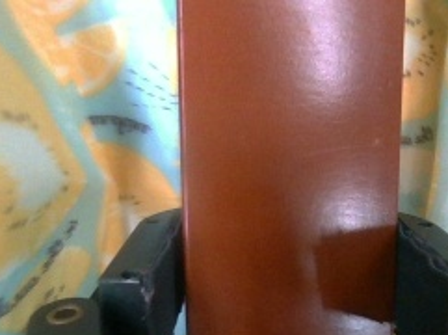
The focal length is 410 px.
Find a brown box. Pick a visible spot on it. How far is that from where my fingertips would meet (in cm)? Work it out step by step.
Where the fingertips would meet: pixel (274, 246), depth ~ 11.2 cm
Brown box: pixel (287, 187), depth ~ 8.6 cm
Forward = object depth - fingertip depth = 8.6 - 11.2 = -2.6 cm
Right of the fingertips ~ 0.1 cm
Down from the fingertips ~ -1.4 cm
Straight-line distance = sqrt(forward**2 + right**2 + down**2) = sqrt((-2.6)**2 + 0.1**2 + (-1.4)**2) = 3.0 cm
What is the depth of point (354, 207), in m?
0.088
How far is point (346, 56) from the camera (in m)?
0.085
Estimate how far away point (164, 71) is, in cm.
12.8
